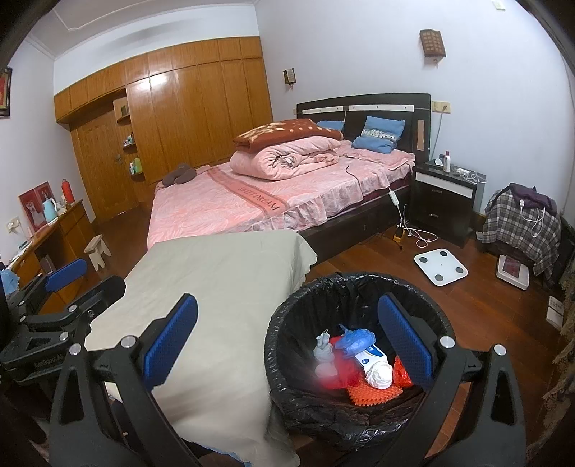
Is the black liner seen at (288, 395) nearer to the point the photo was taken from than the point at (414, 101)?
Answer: Yes
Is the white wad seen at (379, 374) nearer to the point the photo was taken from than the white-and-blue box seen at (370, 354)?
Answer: Yes
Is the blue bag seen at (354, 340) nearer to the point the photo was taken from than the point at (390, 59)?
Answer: Yes
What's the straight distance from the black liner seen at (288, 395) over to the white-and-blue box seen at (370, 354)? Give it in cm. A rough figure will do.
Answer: About 23 cm
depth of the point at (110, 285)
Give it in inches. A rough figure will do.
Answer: About 4 in
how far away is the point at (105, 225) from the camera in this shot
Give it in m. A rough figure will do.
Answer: About 2.78 m
